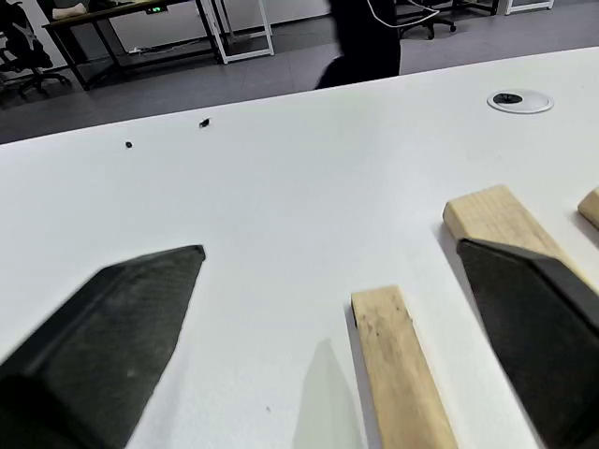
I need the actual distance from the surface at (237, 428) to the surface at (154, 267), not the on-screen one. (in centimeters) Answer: 9.9cm
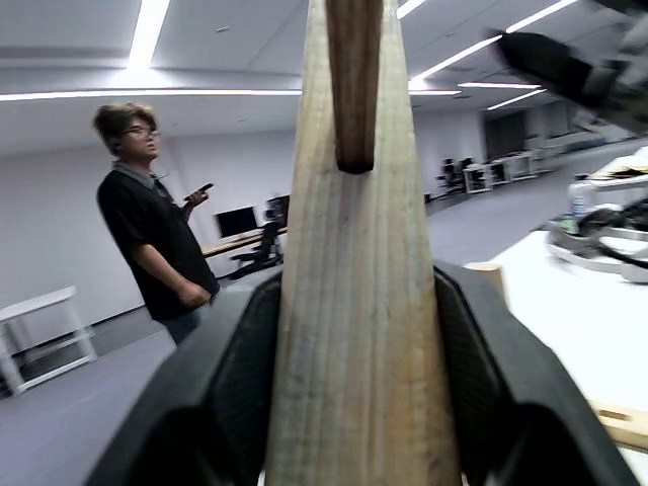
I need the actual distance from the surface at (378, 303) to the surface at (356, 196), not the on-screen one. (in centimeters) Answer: 3.0cm
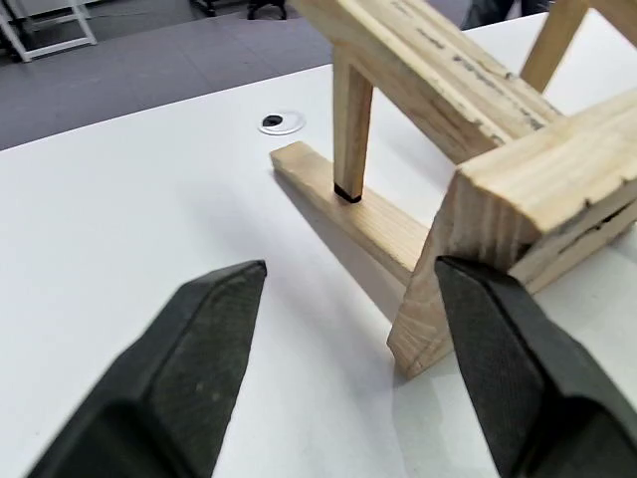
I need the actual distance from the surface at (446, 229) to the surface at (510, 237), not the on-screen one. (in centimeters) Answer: 1.9cm
